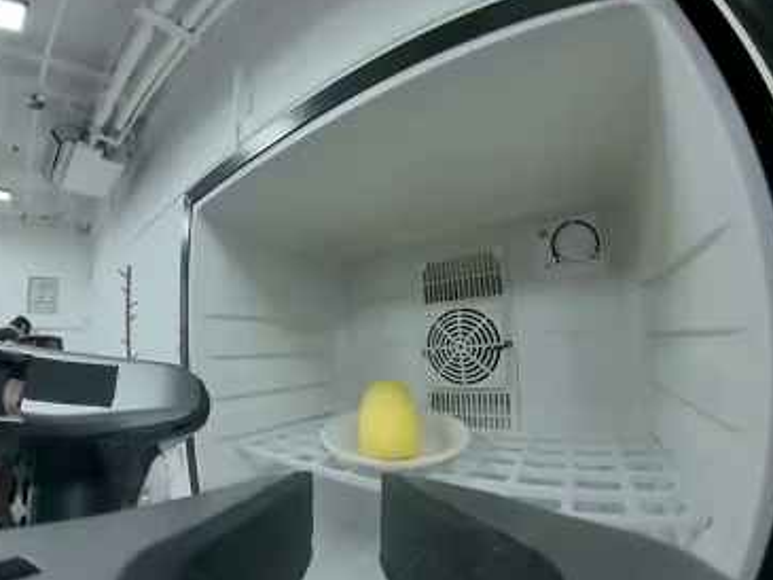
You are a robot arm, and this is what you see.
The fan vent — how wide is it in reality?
around 8.1 cm

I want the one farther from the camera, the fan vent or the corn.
the fan vent

